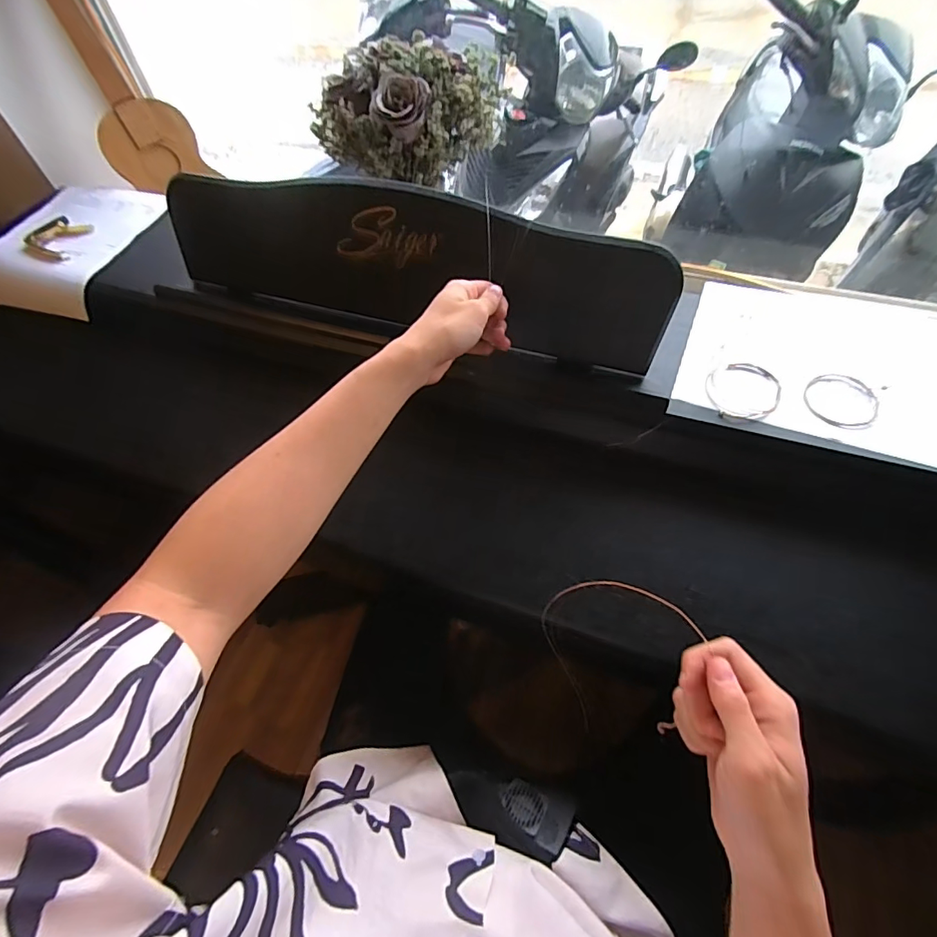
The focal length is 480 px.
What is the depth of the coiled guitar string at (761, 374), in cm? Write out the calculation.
Opposite edges: (704, 390), (781, 390)
Physical size ≈ 7.9 cm
Size in the image = 781 − 704 = 77 px
Distance from the camera = focal length × physical size / size in the image = 480 × 7.9 / 77 = 49.2 cm
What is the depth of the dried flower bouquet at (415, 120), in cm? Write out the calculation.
Opposite edges: (311, 111), (496, 111)
Physical size ≈ 23.0 cm
Size in the image = 496 − 311 = 185 px
Distance from the camera = focal length × physical size / size in the image = 480 × 23.0 / 185 = 59.7 cm
